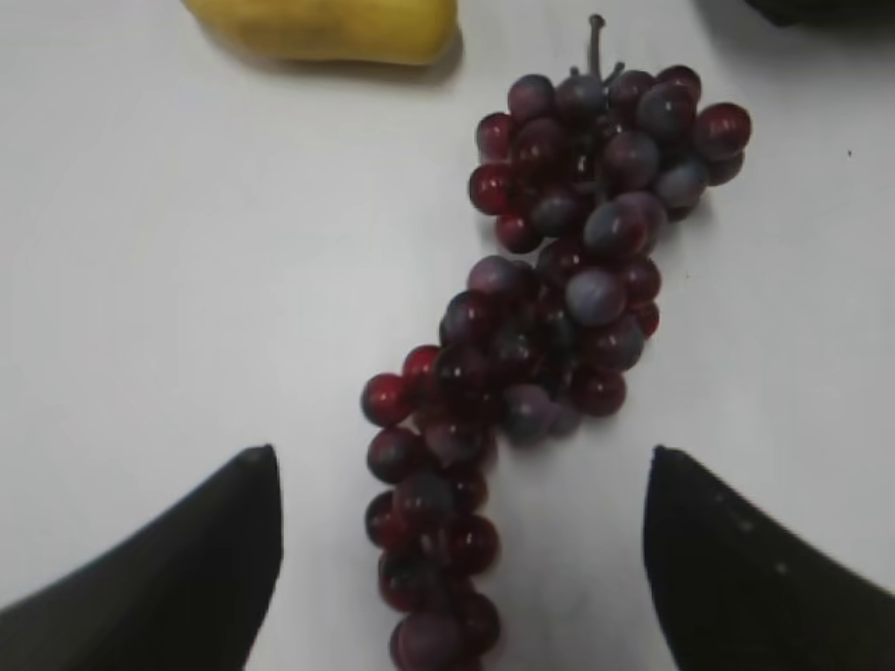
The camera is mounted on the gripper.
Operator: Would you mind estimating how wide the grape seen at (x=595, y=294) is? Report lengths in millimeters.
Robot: 20 millimetres
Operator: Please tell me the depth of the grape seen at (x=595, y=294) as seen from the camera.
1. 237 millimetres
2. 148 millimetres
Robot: 1. 237 millimetres
